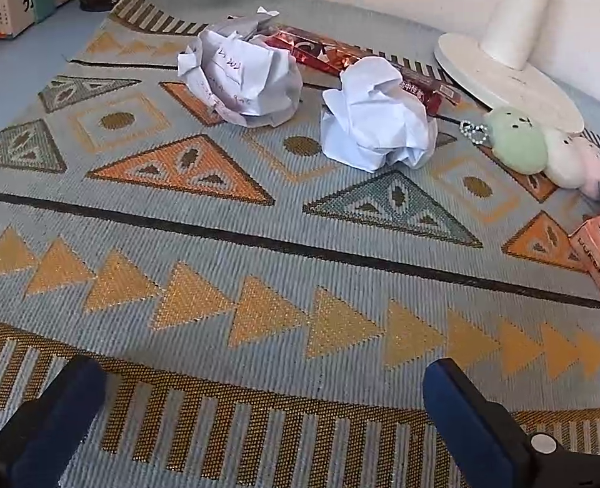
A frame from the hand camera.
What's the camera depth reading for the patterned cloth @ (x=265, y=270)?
14.2 cm.
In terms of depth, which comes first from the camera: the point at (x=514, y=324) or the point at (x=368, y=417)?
The point at (x=368, y=417).
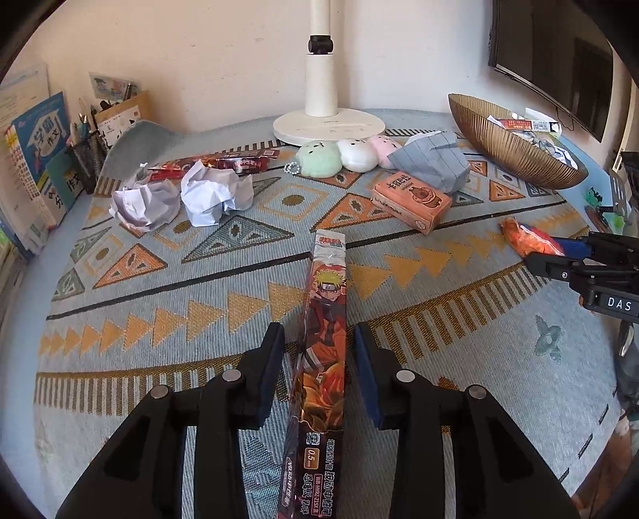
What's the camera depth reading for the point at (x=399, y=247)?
16.8 cm.
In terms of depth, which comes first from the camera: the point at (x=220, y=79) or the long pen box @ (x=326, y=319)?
The long pen box @ (x=326, y=319).
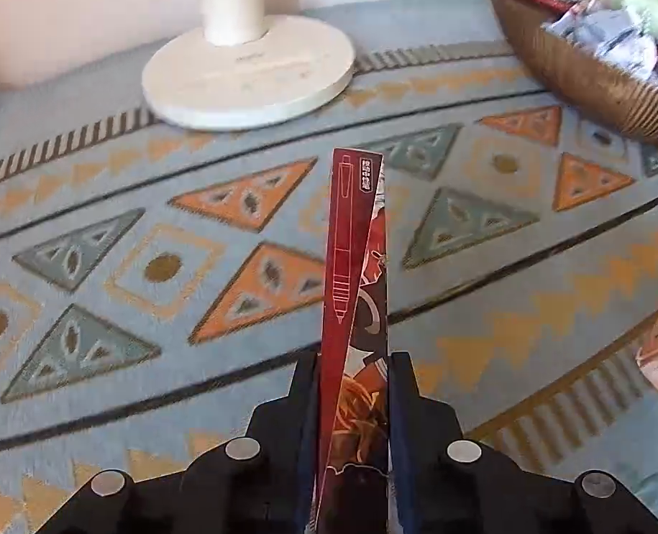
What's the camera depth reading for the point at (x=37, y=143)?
26.5 cm.
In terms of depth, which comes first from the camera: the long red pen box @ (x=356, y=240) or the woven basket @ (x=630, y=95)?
The long red pen box.
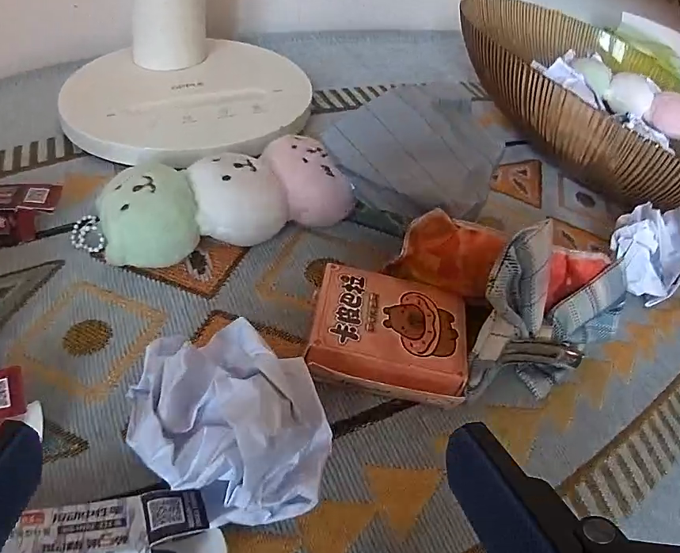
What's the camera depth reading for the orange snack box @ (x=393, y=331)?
16.4 cm.
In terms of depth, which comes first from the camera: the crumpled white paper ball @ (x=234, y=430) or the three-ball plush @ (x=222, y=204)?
The crumpled white paper ball.
